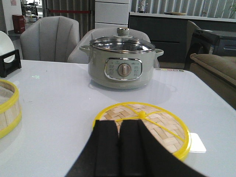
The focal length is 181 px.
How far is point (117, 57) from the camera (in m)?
0.56
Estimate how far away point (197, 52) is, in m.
2.07
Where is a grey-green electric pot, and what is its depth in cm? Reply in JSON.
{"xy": [122, 62], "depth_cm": 56.4}
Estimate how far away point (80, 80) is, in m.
0.69
